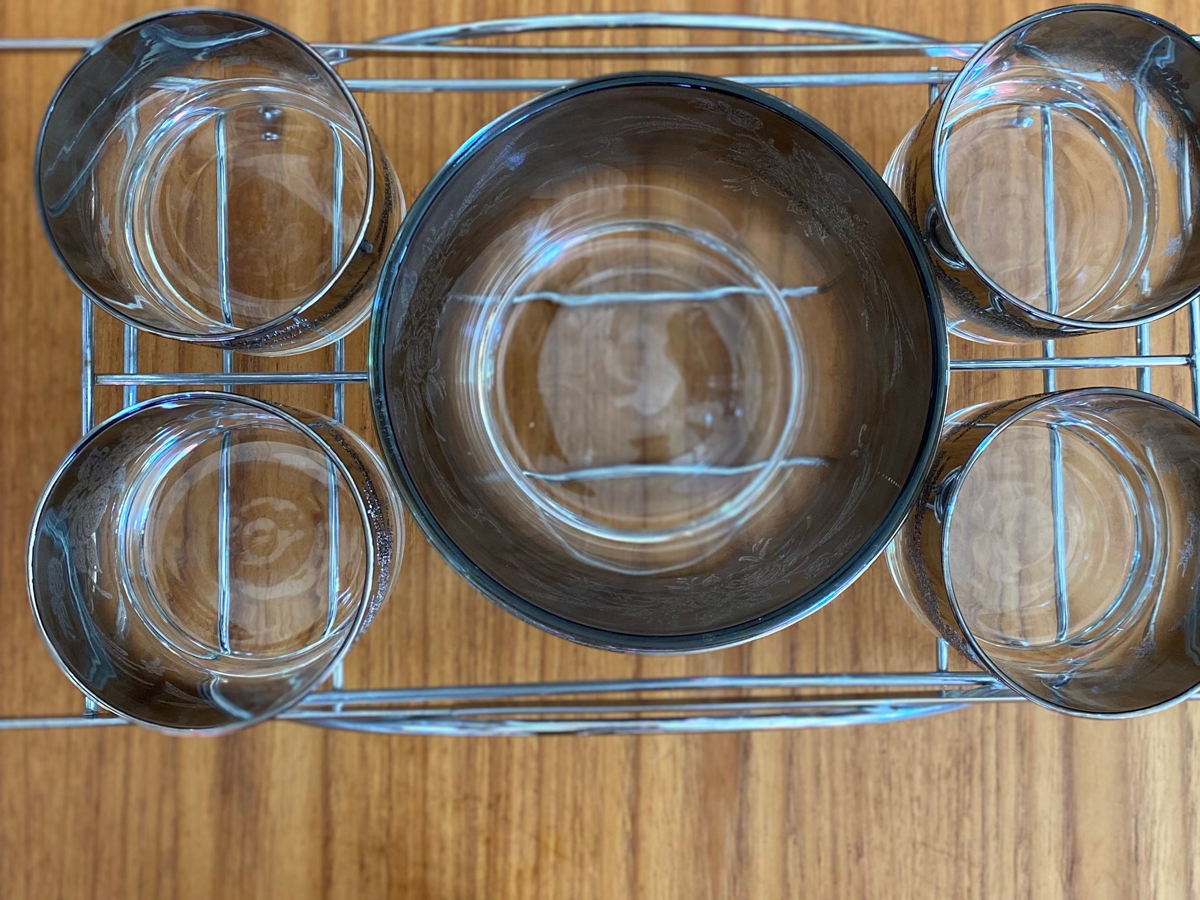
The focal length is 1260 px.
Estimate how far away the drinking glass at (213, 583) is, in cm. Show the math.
Opposite edges: (27, 562), (399, 562)
Actual span ~ 13.1 cm
Apparent span = 399 - 27 = 372 px
Distance from the camera = focal length * actual span / apparent span = 1260 * 13.1 / 372 = 44.4 cm
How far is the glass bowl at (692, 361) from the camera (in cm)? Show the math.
Opposite edges: (368, 361), (948, 361)
Actual span ~ 22.0 cm
Apparent span = 948 - 368 = 580 px
Distance from the camera = focal length * actual span / apparent span = 1260 * 22.0 / 580 = 47.8 cm
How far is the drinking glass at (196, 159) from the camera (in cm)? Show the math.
Opposite edges: (35, 185), (399, 187)
Actual span ~ 13.6 cm
Apparent span = sqrt((399 - 35)**2 + (187 - 185)**2) = 364 px
Distance from the camera = focal length * actual span / apparent span = 1260 * 13.6 / 364 = 47.1 cm
